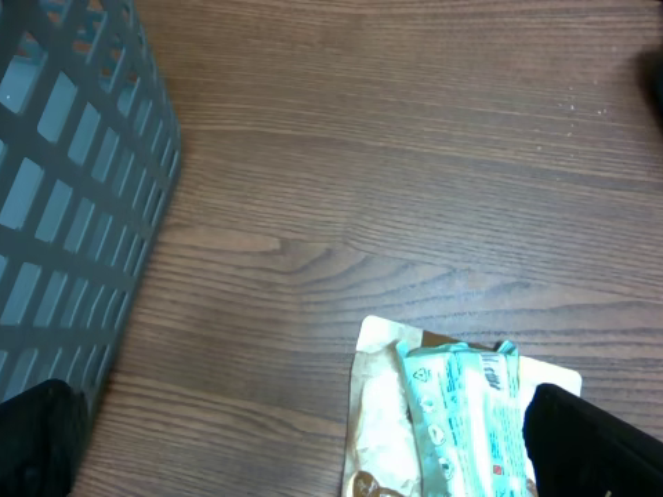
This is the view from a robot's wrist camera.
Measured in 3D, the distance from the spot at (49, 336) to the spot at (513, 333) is 11.8 in.
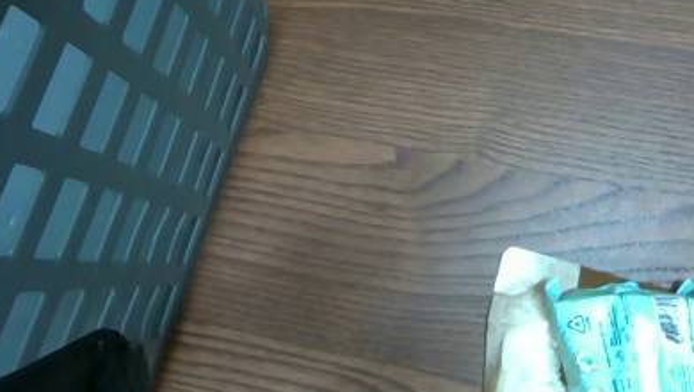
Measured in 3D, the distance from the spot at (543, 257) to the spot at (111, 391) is 10.6 in.
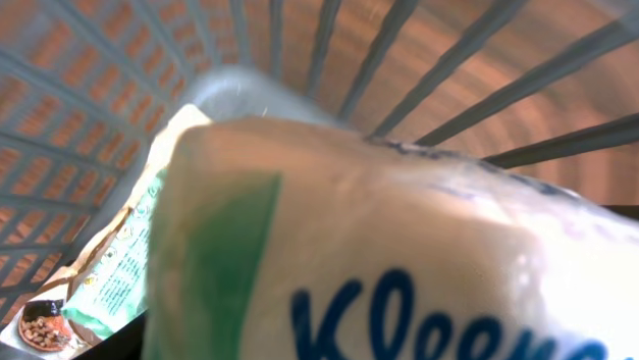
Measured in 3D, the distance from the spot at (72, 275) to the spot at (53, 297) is 0.8 in.
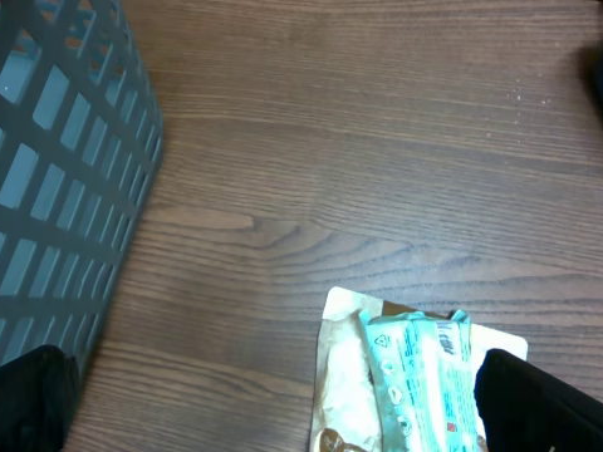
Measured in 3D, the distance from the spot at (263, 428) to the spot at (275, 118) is 10.2 in.
